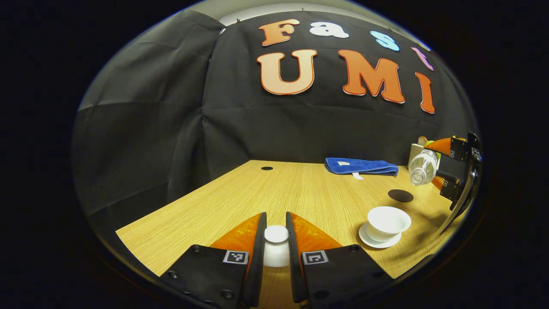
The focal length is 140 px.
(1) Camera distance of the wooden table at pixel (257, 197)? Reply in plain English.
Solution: Seen from the camera, the wooden table at pixel (257, 197) lies at a depth of 0.352 m.
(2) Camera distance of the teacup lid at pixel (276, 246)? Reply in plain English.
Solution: Seen from the camera, the teacup lid at pixel (276, 246) lies at a depth of 0.086 m.
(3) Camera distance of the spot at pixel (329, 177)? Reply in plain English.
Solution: Seen from the camera, the spot at pixel (329, 177) lies at a depth of 0.515 m.
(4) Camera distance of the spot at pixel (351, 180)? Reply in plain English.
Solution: Seen from the camera, the spot at pixel (351, 180) lies at a depth of 0.470 m.
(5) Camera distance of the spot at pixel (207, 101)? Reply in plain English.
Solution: Seen from the camera, the spot at pixel (207, 101) lies at a depth of 0.654 m.
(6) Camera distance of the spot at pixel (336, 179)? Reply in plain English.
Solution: Seen from the camera, the spot at pixel (336, 179) lies at a depth of 0.494 m.
